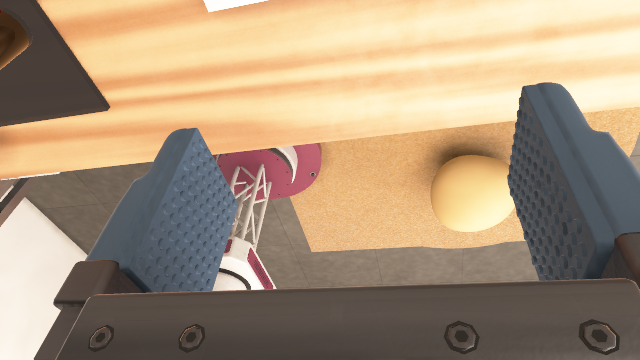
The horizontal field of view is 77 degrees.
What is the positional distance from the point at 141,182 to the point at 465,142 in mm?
1717

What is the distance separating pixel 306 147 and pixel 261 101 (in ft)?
3.905

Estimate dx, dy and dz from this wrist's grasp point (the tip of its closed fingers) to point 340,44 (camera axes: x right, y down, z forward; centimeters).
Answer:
(1.3, -15.3, 34.9)

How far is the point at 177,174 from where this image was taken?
114mm

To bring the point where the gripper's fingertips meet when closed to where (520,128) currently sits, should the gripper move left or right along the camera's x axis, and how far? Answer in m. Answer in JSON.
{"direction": "right", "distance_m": 0.043}

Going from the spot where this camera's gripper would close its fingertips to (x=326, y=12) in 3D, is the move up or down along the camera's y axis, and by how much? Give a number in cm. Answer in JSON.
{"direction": "up", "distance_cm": 18.1}

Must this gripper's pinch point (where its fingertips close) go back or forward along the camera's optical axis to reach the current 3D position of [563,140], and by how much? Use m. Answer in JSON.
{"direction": "back", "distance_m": 0.040}

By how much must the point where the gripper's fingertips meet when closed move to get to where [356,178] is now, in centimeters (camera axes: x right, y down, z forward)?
(16.1, 0.1, 176.9)

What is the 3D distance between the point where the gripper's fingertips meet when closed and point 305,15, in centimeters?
37.4

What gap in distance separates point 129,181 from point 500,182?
1.750m

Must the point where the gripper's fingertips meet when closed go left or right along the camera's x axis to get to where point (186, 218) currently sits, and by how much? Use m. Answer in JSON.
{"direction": "left", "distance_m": 0.050}

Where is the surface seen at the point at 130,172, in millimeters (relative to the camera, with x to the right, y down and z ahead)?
(-953, -38, 2023)

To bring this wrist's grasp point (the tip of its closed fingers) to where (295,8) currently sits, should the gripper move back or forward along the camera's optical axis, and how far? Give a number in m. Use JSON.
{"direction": "forward", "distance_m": 0.323}

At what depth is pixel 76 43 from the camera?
0.510 m

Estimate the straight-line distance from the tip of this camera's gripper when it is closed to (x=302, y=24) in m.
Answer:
0.378

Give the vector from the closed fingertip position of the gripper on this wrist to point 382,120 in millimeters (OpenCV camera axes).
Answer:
(74, -74, 422)

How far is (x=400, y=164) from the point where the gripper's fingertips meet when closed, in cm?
171.8

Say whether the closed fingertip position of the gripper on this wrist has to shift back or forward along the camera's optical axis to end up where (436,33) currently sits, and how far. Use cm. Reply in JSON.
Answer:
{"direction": "forward", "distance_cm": 32.9}

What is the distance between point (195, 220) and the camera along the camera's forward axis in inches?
4.79

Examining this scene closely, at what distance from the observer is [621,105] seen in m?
0.504
